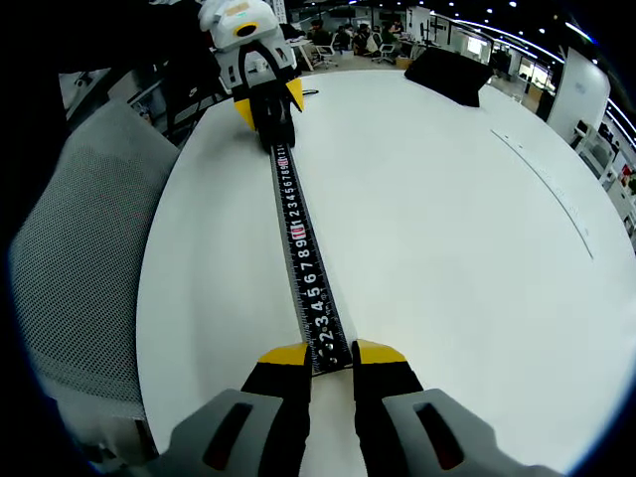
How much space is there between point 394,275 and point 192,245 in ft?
0.618

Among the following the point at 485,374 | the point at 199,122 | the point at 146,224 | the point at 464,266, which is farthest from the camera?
the point at 199,122

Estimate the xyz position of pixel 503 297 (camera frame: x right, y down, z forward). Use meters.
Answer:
(0.148, 0.045, 0.125)

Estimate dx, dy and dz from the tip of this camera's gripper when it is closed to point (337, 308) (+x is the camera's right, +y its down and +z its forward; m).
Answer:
(0.004, -0.018, 0.014)

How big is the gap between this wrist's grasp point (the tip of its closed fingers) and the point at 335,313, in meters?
0.018

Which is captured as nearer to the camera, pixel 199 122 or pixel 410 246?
pixel 410 246

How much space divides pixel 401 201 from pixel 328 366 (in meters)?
0.151

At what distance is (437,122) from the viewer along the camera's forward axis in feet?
0.885

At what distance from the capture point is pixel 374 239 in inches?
6.52

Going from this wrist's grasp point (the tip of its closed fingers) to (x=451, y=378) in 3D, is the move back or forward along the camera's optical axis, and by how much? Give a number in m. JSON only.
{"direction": "back", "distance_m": 0.022}

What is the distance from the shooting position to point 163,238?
0.635 feet

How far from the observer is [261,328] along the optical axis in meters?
0.136

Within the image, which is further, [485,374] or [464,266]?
[464,266]

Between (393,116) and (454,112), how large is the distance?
15.8cm

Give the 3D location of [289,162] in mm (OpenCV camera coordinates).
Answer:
(-39, -89, 215)

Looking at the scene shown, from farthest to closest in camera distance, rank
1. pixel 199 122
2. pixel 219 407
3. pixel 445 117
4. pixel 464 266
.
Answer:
pixel 199 122
pixel 445 117
pixel 464 266
pixel 219 407

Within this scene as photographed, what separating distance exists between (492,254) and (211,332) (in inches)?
9.68

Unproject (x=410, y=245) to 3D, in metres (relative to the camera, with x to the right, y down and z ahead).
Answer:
(0.068, 0.001, 0.159)

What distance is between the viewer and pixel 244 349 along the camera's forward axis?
0.423ft

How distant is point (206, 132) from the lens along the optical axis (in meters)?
0.335

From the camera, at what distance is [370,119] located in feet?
0.901

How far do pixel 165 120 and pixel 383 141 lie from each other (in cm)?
125.8

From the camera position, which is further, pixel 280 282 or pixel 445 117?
pixel 445 117

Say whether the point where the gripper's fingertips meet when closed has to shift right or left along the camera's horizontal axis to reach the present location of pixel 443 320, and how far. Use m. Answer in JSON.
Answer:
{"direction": "right", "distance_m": 0.079}

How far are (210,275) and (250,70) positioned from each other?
1.298m

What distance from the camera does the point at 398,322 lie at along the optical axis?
0.428ft

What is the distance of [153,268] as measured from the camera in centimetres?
17.3
